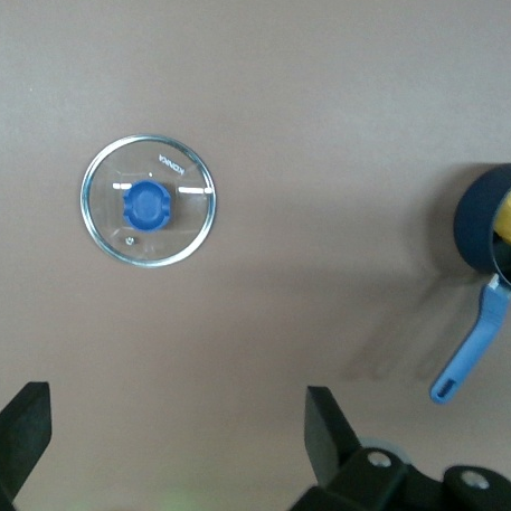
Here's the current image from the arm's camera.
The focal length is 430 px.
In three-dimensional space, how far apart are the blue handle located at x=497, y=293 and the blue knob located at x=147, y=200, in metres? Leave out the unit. 0.455
